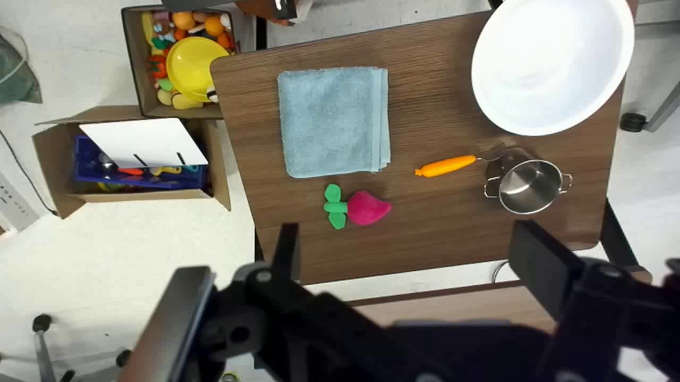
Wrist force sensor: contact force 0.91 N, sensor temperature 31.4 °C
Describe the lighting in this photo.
bright, with the pale floor looking washed out

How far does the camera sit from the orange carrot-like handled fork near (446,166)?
64.7 cm

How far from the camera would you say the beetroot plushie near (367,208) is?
65.8 cm

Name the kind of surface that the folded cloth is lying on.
a brown wood-grain tabletop

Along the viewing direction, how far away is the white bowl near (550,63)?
58.5 cm

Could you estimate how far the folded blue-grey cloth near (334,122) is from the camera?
61.2 cm

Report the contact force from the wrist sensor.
0.91 N

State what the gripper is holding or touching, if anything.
The gripper doesn't appear to be holding or touching anything.

